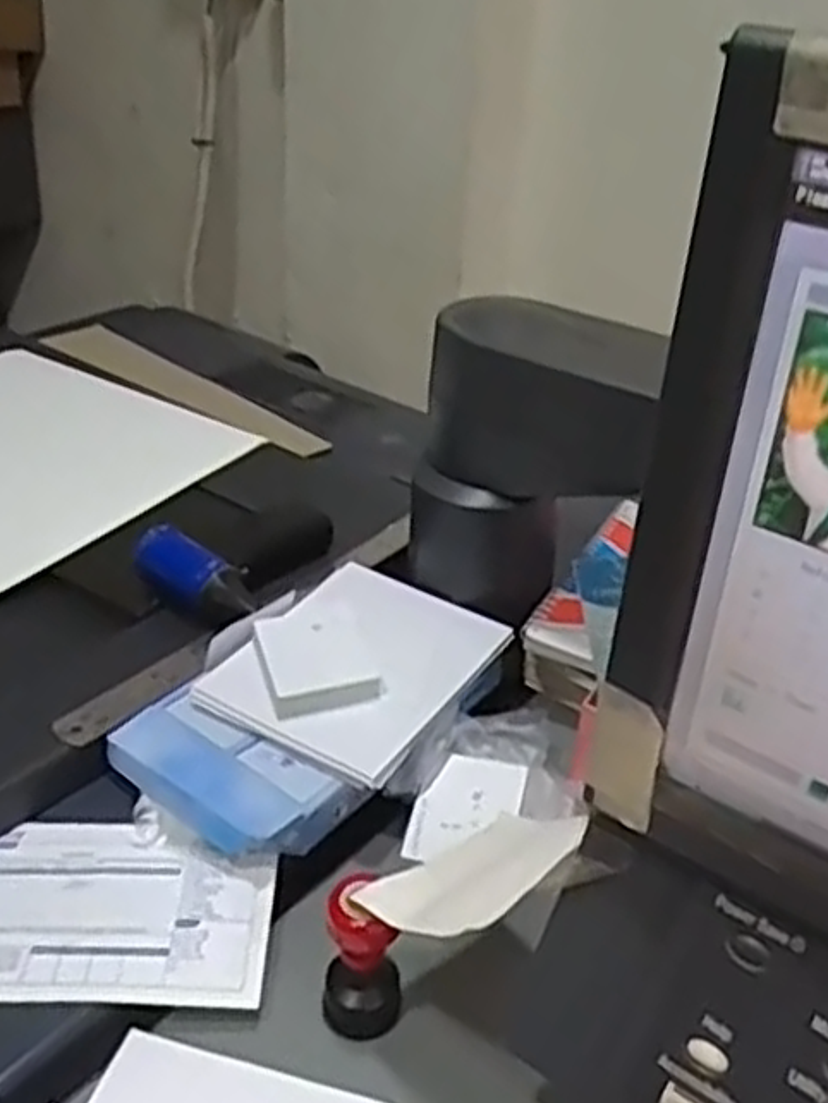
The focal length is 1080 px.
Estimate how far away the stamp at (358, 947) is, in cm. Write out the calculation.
Endpoints: (362, 873), (362, 1041)
True size ≈ 7.8 cm
Apparent size = 1041 - 873 = 168 px
Distance = focal length × true size / apparent size = 1080 × 7.8 / 168 = 50.1 cm
